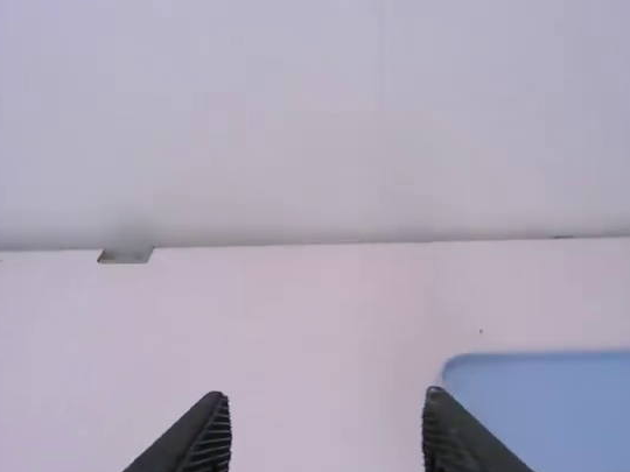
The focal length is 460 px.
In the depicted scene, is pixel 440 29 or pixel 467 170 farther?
pixel 467 170

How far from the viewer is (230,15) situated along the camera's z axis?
464 mm

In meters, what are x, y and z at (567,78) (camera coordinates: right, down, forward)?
(0.273, -0.170, 0.491)

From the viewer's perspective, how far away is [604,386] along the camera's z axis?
39.5 cm

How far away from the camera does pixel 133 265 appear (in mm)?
567

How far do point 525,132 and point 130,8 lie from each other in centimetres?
44.6

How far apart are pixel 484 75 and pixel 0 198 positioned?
23.65 inches

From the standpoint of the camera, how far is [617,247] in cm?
57.3

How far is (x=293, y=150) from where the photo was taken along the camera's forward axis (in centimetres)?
54.3

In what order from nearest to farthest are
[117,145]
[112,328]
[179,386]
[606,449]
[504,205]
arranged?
1. [606,449]
2. [179,386]
3. [112,328]
4. [117,145]
5. [504,205]

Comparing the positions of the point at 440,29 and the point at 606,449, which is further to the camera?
the point at 440,29

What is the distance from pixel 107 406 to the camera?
0.40 meters

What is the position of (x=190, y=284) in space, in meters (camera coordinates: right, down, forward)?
(-0.144, 0.057, 0.532)

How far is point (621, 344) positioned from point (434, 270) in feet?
0.66

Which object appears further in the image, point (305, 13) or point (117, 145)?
point (117, 145)

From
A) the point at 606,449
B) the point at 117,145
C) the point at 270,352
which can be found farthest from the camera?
the point at 117,145

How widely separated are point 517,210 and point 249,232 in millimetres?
349

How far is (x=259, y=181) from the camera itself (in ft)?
1.85

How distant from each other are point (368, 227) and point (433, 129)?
14.9cm

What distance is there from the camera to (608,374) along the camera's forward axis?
1.331ft

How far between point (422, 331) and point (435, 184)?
194mm

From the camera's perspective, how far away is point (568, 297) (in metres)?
0.50

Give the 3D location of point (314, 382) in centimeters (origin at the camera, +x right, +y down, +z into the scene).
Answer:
(0.0, 13.4, 41.5)
